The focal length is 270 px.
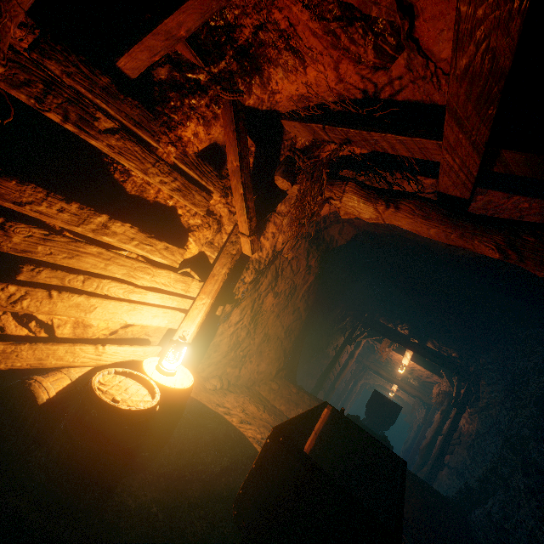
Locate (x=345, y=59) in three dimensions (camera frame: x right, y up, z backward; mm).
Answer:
(558, 1616, -2064)

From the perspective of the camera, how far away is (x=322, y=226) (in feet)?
19.6

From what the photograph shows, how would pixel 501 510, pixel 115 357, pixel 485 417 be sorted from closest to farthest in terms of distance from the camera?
1. pixel 115 357
2. pixel 501 510
3. pixel 485 417

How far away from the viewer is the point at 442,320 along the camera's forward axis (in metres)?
8.84

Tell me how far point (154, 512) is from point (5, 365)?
6.37 ft

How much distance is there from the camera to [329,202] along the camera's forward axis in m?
3.25

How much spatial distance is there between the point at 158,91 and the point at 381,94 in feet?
6.50

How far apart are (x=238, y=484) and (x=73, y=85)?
4.36 m

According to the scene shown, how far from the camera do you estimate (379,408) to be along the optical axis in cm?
959

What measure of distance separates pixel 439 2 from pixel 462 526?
688 centimetres

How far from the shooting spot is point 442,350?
10266mm

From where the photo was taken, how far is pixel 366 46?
76.6 inches

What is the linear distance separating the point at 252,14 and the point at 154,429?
372 centimetres

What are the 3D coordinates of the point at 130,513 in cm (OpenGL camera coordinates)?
(-129, -221, -249)

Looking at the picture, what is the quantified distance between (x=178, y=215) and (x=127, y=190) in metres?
0.66

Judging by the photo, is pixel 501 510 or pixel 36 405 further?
pixel 501 510

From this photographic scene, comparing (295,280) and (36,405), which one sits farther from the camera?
(295,280)

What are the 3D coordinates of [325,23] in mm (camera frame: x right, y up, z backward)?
(372, 1715, -1876)

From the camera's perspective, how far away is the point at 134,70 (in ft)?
7.02

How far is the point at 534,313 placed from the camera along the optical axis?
6277 millimetres

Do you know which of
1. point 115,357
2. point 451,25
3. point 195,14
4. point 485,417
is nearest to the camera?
point 451,25

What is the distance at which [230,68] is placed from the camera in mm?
2312
